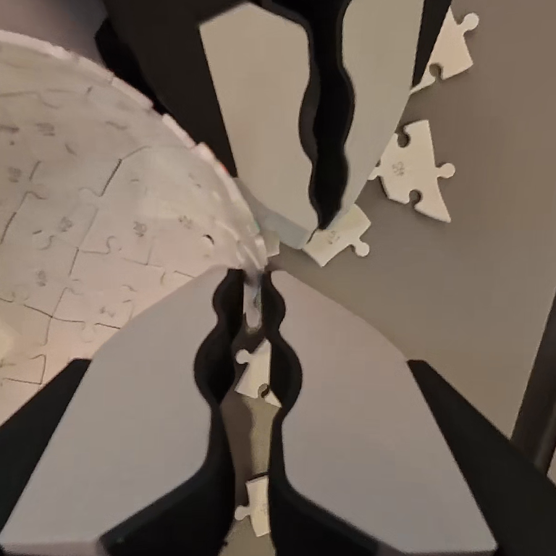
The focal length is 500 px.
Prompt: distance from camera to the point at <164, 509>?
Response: It's 6.4 cm away.

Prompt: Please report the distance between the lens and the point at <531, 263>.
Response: Close to 21.7 cm.

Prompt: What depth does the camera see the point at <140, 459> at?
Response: It's roughly 7.1 cm from the lens.

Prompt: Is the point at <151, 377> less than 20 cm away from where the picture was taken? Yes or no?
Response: yes

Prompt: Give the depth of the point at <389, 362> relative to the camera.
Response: I'd say 9.4 cm.

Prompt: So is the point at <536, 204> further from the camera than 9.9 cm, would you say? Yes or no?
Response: yes

